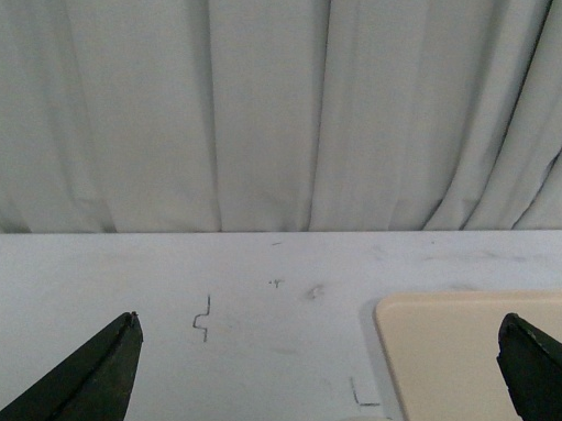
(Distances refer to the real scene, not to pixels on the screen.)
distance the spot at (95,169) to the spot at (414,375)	0.422 m
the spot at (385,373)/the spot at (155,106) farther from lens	the spot at (155,106)
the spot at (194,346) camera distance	0.424 m
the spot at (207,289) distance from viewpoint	0.498 m
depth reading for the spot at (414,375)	0.399 m
